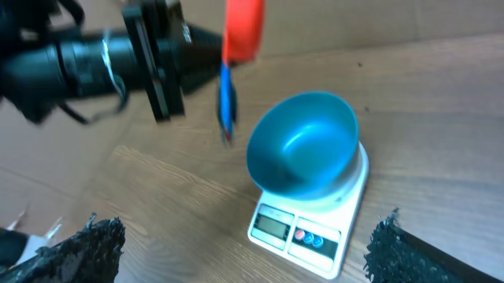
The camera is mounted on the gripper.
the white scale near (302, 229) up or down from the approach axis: down
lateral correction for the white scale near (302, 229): right by 7.4 centimetres
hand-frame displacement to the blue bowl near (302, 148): right by 8.3 centimetres, down by 11.7 centimetres and forward by 30.7 centimetres
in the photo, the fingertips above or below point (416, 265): above
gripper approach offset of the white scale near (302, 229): 21.2 centimetres
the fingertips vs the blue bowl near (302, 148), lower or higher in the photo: lower
